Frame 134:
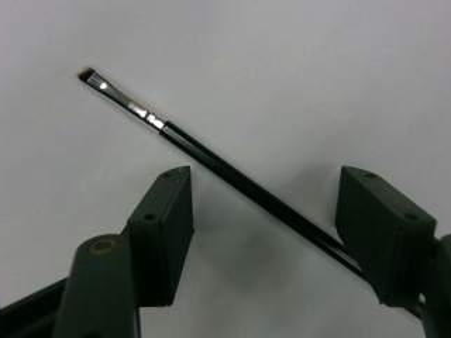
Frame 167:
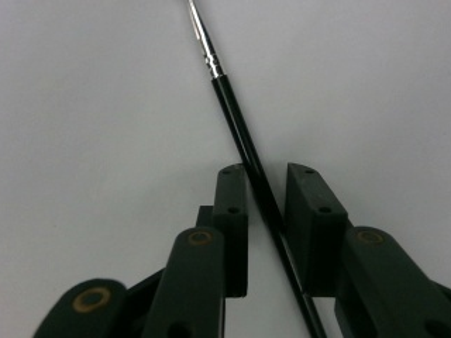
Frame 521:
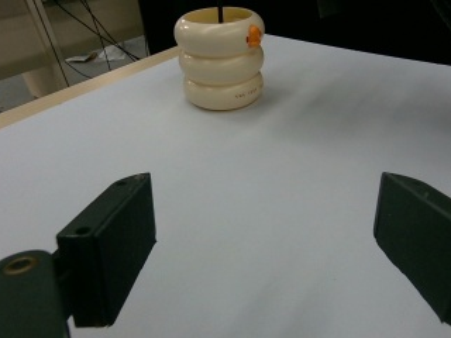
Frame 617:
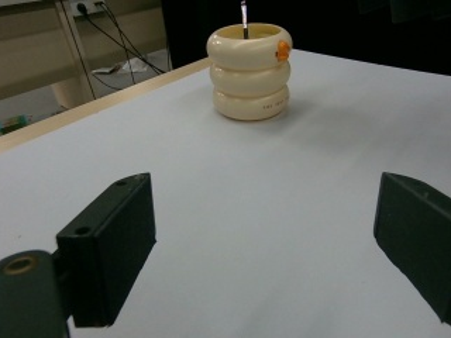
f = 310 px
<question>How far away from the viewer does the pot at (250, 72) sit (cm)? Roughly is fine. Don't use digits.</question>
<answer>Thirty-five centimetres</answer>
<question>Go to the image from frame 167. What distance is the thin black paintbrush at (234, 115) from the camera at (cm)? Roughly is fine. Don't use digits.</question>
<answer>Eleven centimetres</answer>
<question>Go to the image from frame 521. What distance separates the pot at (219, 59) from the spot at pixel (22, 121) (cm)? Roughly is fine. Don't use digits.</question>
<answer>Twenty-five centimetres</answer>
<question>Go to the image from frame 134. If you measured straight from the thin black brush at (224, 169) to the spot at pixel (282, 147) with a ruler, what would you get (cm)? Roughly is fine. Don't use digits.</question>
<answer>Two centimetres</answer>
